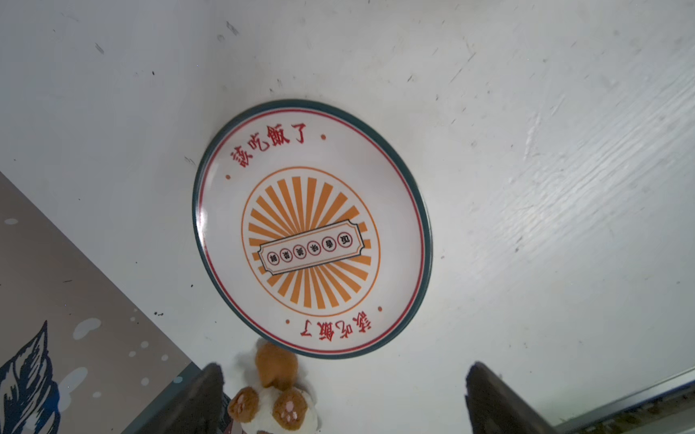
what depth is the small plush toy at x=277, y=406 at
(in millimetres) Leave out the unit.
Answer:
222
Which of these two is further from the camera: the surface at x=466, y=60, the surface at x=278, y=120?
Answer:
surface at x=278, y=120
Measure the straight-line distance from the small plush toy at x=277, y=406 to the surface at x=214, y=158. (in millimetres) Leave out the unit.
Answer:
192
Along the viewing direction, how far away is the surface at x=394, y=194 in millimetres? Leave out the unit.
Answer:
167
